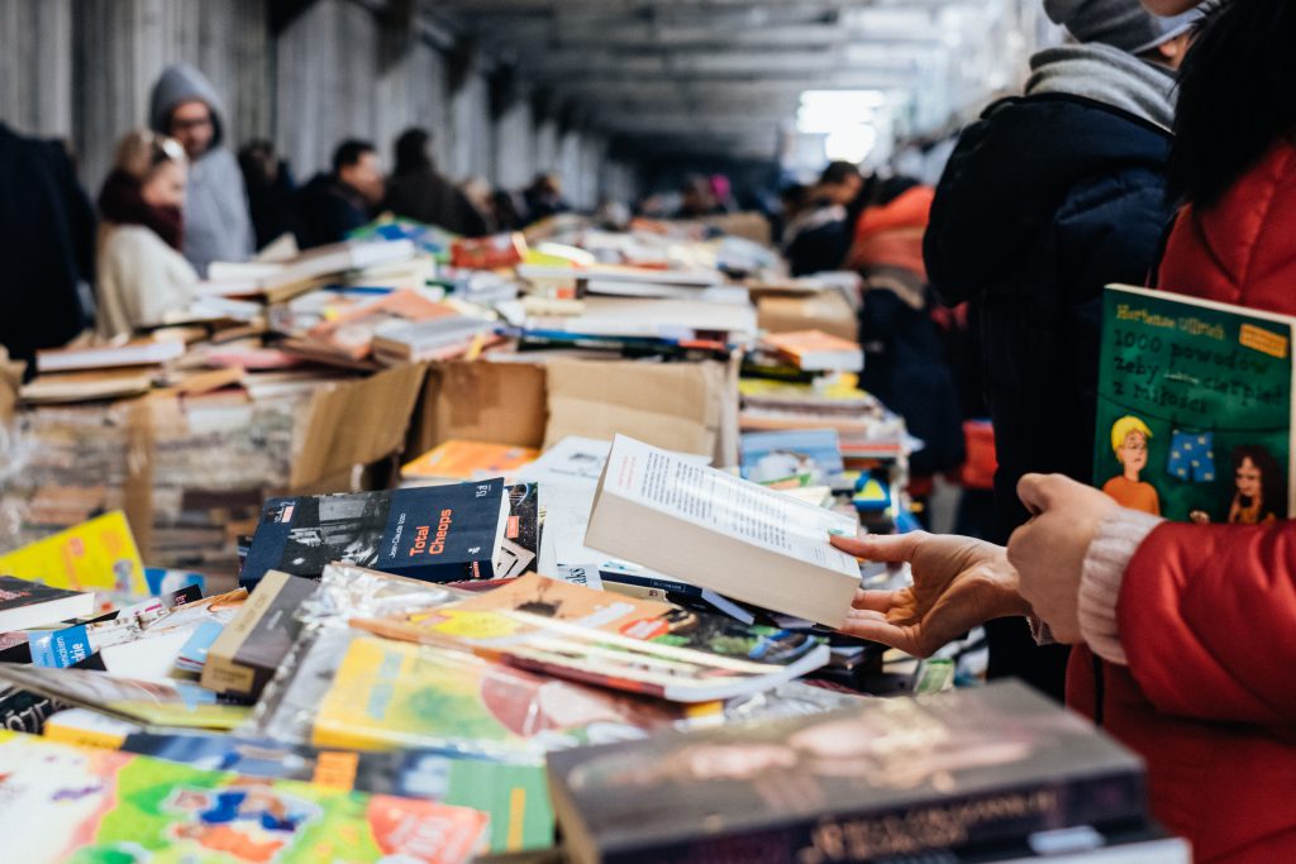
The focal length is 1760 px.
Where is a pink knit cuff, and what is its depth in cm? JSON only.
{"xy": [1110, 580], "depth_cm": 99.2}
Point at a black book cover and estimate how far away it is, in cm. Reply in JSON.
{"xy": [384, 534], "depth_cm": 128.0}
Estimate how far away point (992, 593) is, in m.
1.196
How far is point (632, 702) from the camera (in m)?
1.025
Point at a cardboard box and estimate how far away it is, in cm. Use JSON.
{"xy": [581, 404], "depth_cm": 186.8}
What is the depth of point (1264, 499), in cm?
98.1
